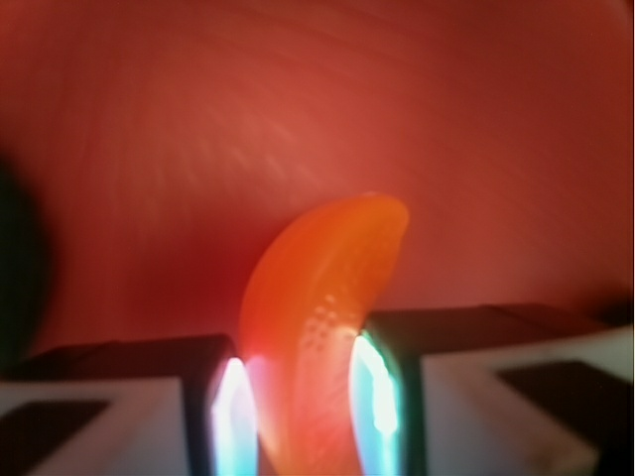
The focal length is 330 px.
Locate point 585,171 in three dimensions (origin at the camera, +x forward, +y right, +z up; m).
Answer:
(0.098, 0.092, 0.023)

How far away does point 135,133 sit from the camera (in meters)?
0.075

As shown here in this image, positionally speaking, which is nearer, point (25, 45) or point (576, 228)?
point (25, 45)

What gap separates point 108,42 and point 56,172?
1.29 inches

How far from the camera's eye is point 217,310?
0.083 meters

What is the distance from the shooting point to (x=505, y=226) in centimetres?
9.5

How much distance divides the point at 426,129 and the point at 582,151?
5.8 centimetres

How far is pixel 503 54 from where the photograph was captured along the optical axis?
0.089m

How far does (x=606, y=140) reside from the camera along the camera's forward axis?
9.9 centimetres

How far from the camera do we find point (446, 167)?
0.090 m

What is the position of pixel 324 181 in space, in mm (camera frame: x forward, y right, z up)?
(84, 6, 16)

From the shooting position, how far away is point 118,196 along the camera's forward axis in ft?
0.250

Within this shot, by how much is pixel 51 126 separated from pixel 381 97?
8.1cm

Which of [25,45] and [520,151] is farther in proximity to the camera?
[520,151]

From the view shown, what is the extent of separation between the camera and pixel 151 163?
0.077 meters

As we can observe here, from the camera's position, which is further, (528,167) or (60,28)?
(528,167)

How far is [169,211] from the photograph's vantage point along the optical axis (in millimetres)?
79

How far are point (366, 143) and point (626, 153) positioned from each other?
0.320ft

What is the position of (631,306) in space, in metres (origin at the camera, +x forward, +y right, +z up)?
(0.108, 0.123, -0.024)

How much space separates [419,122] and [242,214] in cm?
5.3

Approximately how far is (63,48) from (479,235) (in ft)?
0.388
